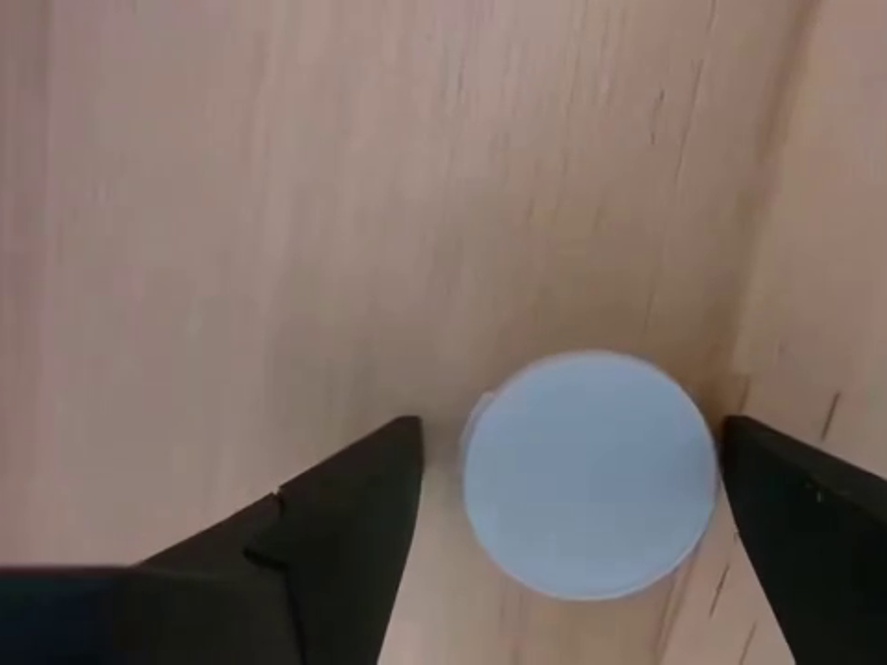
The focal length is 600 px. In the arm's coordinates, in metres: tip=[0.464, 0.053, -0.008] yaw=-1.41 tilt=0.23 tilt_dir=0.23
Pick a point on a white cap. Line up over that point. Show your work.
White cap: at (586, 473)
Going straight down, the gripper lands at: (580, 436)
Offset right in the picture ≈ -0.001 m
Offset up in the picture ≈ 0.000 m
Picture right, in the arm's axes = (cos(yaw), sin(yaw)) = (cos(-1.41), sin(-1.41)) = (0.160, -0.987)
Picture up, in the arm's axes = (-sin(yaw), cos(yaw)) = (0.987, 0.160)
Move = offset right · picture right + offset up · picture up = -0.001 · (0.160, -0.987) + 0.000 · (0.987, 0.160) = (0.000, 0.001) m
Goal = tip + move = (0.464, 0.053) + (0.000, 0.001) = (0.464, 0.054) m
Distance to move = √(0.000² + 0.001²) = 0.001 m
Already lined up (within 0.02 m)? 0.001 < 0.02, so yes
